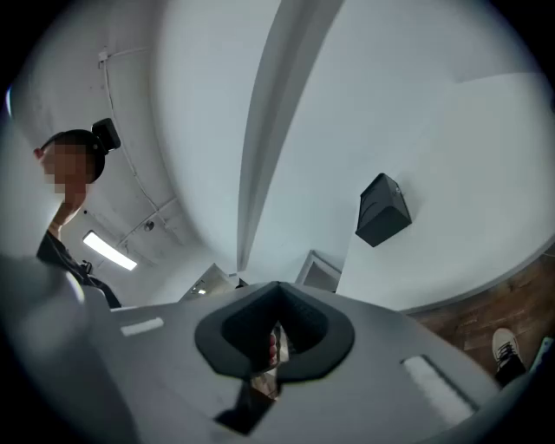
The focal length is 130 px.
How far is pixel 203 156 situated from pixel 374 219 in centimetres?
108.4

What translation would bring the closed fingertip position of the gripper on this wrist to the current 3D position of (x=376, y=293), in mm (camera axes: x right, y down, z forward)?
(247, 130, 142)

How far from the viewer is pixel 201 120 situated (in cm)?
64.4

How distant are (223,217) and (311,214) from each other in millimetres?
860

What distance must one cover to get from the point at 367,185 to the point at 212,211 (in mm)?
1373

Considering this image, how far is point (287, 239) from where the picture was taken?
1.17 m

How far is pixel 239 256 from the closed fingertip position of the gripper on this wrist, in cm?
195.4

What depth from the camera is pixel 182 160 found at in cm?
104.7

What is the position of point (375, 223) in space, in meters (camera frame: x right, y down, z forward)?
(0.265, 0.013, 0.311)

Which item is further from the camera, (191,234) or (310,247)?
(191,234)

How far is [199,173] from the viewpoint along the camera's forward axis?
1.01 metres

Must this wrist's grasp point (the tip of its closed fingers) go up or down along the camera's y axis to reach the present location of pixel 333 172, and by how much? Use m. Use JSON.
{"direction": "up", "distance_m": 0.292}

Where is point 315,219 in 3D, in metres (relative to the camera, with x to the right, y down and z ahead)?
(0.253, 0.009, 0.876)

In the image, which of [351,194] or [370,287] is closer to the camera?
[370,287]

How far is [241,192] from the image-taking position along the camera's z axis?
888 mm

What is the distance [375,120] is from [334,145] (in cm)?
21.4

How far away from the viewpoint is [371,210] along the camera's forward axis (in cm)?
34.5

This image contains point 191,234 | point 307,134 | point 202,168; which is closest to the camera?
point 307,134

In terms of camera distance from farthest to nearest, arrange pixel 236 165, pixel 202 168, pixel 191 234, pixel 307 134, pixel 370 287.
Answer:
pixel 191 234, pixel 202 168, pixel 236 165, pixel 307 134, pixel 370 287

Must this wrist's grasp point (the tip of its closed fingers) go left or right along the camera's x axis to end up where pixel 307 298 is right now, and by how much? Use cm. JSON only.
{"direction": "right", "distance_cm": 2.6}

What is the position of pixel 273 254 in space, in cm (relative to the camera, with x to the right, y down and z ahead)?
(-5.4, 41.5, 147.4)

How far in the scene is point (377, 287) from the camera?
256 millimetres

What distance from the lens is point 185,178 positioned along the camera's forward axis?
1222mm

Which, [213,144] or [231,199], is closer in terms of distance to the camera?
[213,144]

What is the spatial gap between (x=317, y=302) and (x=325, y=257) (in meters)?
1.09

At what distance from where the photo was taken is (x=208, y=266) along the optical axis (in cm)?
257.4

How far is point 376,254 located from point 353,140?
48.0cm
